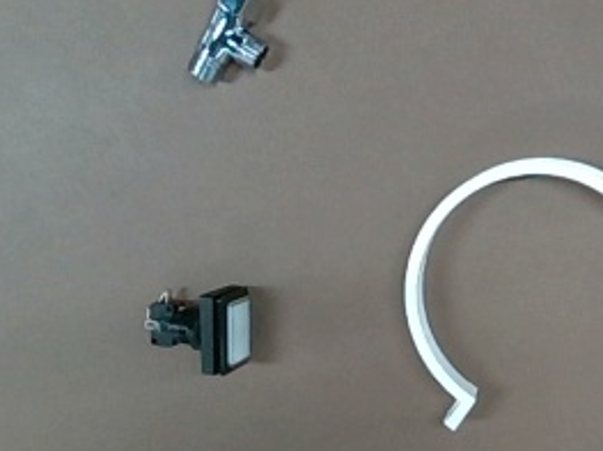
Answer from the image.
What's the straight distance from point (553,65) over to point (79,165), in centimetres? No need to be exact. 30 cm or so.
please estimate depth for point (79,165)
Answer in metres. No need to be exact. Approximately 0.59 m.
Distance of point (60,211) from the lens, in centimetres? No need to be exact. Its depth is about 60 cm.
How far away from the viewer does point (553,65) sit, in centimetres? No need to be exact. Maybe 50 cm.
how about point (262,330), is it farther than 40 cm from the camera yes
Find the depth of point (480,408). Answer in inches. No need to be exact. Somewhere near 22 in.
